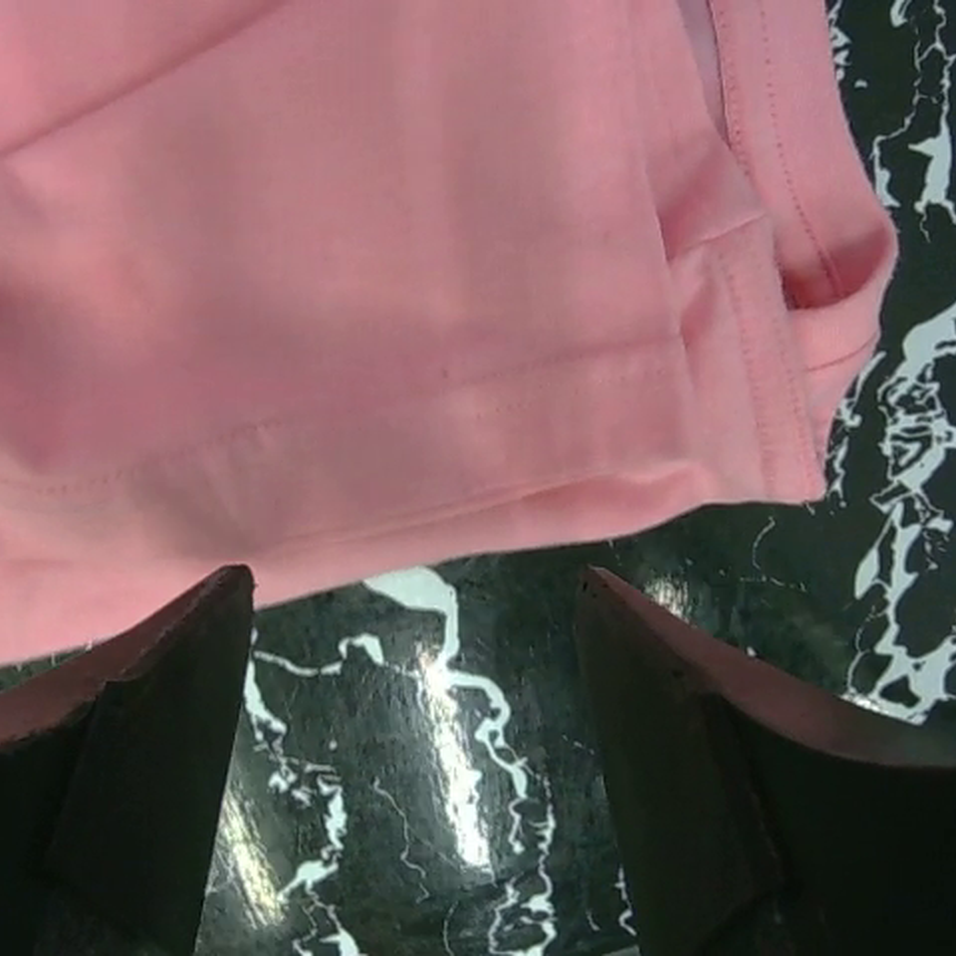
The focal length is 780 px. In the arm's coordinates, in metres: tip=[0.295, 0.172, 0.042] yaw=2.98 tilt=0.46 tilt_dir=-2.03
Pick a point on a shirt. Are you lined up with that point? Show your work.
Shirt: pixel (371, 359)
Spot straight below the gripper: (397, 542)
Gap right in the image ~ -0.004 m
Gap up in the image ~ 0.040 m
Image right, in the arm's axes = (cos(yaw), sin(yaw)) = (cos(2.98), sin(2.98)) = (-0.987, 0.161)
Image up, in the arm's axes = (-sin(yaw), cos(yaw)) = (-0.161, -0.987)
Move = gap right * image right + gap up * image up = -0.004 * (-0.987, 0.161) + 0.040 * (-0.161, -0.987) = (-0.002, -0.040) m
Goal = tip + move = (0.295, 0.172) + (-0.002, -0.040) = (0.293, 0.132) m
Length of the move = sqrt((-0.002)**2 + (-0.040)**2) = 0.040 m
Lined up (within 0.02 m)? 0.040 >= 0.02, so no
